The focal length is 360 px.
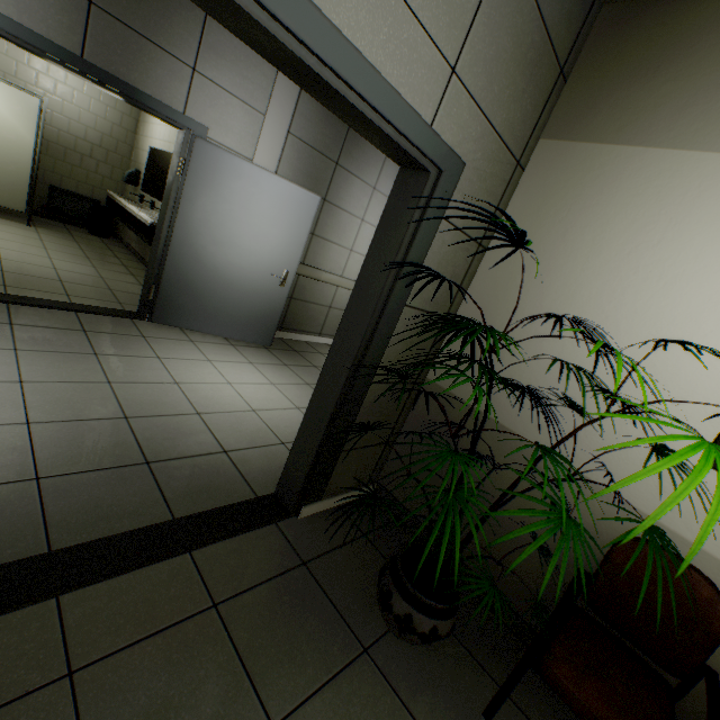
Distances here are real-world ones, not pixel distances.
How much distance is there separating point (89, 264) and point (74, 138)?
3.33 metres

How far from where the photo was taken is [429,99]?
4.83ft

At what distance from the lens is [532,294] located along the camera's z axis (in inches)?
82.9

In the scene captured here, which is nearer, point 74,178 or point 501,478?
point 501,478

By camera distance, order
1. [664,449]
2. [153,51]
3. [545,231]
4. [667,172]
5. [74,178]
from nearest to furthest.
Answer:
[664,449] → [667,172] → [545,231] → [153,51] → [74,178]

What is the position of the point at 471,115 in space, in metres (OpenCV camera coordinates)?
(0.52, -1.14, 1.67)

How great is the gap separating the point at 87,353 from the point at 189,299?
1368 millimetres

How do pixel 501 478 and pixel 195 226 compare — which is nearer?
pixel 501 478

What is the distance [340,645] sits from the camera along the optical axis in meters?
1.62

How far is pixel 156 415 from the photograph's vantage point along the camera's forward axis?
264 centimetres

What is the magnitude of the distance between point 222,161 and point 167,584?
383cm

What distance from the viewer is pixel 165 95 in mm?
3400

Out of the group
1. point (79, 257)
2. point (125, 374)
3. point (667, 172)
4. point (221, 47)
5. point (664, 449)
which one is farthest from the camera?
point (79, 257)

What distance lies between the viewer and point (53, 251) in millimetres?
5234

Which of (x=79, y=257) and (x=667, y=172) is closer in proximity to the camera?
(x=667, y=172)

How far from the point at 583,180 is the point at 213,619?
281 cm

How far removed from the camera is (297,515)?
7.33 feet

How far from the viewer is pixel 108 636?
4.36 feet

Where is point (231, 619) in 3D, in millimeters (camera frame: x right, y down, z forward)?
(-552, 1112, 1544)

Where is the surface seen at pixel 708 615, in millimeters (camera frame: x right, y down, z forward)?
(1447, 1064, 1496)

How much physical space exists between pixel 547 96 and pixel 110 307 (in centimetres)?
454

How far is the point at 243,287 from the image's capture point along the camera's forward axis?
4426mm

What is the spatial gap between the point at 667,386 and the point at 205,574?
234 centimetres
